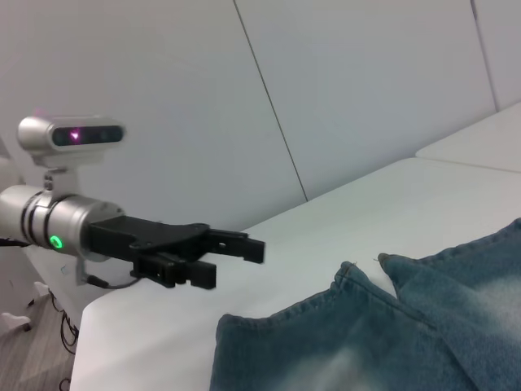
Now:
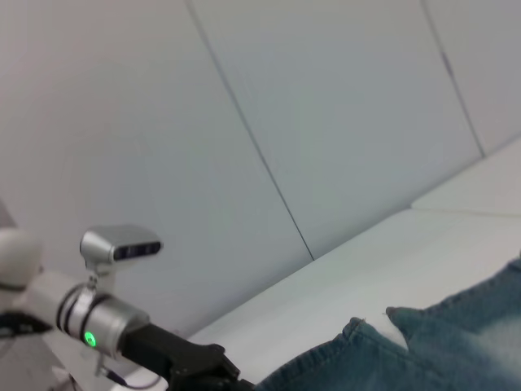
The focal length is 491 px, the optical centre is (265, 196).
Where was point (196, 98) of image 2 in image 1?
[199, 14]
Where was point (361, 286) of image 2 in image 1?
[354, 231]
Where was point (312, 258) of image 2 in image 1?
[306, 199]
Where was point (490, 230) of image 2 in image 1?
[497, 186]
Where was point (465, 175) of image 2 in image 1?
[475, 128]
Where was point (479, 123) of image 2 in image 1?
[498, 74]
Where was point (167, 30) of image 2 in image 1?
out of view
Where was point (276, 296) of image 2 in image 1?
[265, 234]
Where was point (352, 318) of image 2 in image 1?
[342, 263]
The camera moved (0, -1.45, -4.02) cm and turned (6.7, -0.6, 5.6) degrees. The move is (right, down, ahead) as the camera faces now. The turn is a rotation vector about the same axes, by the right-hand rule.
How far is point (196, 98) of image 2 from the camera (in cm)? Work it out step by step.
Same point in image 1: (199, 14)
Lens distortion: small
Corrected for the turn = (199, 14) rotated by (-6.7, 0.6, -5.6) degrees = (192, 84)
Parallax in y = 84 − 98 = -14 px
Pixels from centre = 84 − 196 = -112 px
Depth = (focal length × move down − pixels from centre × move ahead) / parallax = (491 × (-1.45) − (-112) × (-4.02)) / (-14) = (-711.95 − 450.24) / (-14) = -1162.19 / (-14) = 83.0 cm
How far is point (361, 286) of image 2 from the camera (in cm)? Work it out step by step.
Same point in image 1: (354, 231)
Lens distortion: small
Corrected for the turn = (354, 231) rotated by (-6.7, 0.6, -5.6) degrees = (367, 280)
Parallax in x = 367 − 361 = 6 px, too small to triangulate
Depth ≈ 68.6 cm
